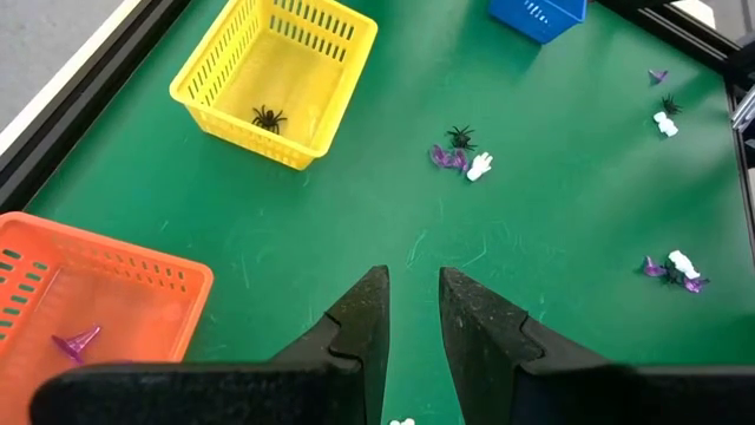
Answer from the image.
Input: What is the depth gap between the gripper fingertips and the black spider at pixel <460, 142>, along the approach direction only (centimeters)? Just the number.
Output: 30.0
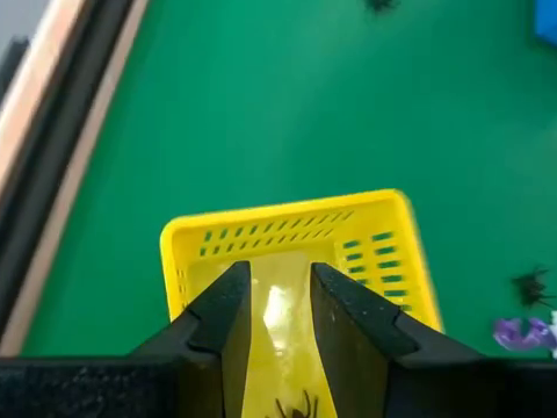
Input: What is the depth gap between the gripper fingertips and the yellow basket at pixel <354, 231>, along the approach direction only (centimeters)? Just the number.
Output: 8.6
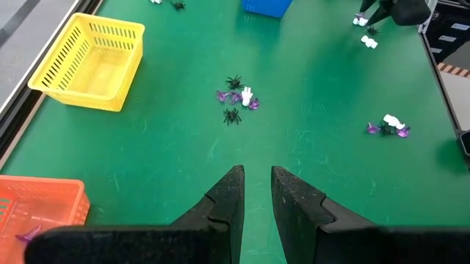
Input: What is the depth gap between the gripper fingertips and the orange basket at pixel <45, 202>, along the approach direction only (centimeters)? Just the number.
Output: 15.2
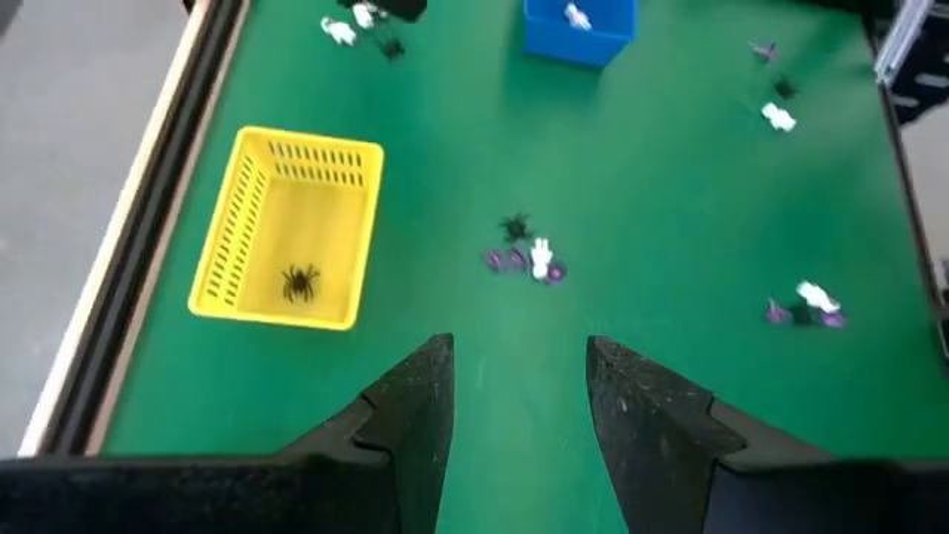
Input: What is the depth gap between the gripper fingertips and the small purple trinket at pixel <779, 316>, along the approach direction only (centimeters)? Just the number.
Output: 31.2
